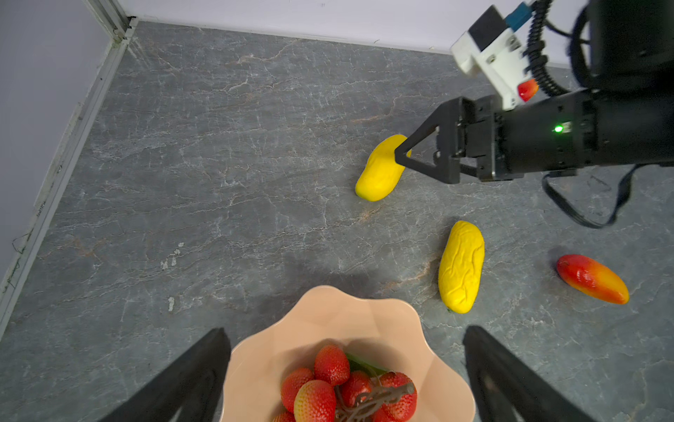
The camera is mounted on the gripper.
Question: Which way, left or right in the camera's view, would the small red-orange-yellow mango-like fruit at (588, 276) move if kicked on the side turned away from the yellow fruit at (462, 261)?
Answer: left

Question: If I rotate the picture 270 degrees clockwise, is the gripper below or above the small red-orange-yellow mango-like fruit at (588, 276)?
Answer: below

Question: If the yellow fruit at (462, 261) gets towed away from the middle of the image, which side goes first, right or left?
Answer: right

